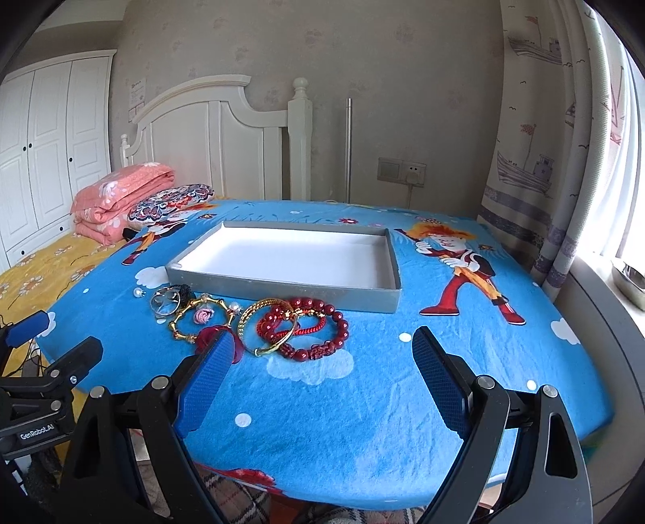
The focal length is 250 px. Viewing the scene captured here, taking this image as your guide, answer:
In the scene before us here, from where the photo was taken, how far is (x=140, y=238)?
1.470ft

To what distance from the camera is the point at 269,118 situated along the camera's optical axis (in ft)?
2.821

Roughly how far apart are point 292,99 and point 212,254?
748 millimetres

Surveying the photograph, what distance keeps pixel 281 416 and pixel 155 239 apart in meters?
0.467

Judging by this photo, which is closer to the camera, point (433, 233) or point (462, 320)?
point (462, 320)

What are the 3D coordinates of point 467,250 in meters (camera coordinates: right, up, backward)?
(0.273, 0.031, -0.417)

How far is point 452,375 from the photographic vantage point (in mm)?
71

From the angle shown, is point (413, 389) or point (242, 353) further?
point (242, 353)

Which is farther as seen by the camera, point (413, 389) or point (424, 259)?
point (424, 259)

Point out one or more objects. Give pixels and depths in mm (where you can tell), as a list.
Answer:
- red bead bracelet (322, 343)
- gold bangle (268, 326)
- empty gray tray (378, 299): 258 mm

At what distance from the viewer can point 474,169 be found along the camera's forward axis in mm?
734

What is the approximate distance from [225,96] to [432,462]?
1287 mm

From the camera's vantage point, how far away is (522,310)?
0.850 ft

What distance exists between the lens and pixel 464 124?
674 millimetres

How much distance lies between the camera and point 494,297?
0.289 meters

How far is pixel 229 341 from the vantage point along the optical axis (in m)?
0.106

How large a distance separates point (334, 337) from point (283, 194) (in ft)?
2.910

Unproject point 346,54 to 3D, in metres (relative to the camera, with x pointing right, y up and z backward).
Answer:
(0.083, 0.807, -0.689)
